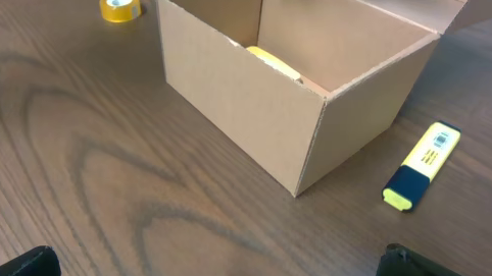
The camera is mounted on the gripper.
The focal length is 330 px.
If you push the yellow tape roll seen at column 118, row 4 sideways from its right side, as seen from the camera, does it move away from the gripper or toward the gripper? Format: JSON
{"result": "away from the gripper"}
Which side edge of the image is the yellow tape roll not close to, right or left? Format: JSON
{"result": "right"}
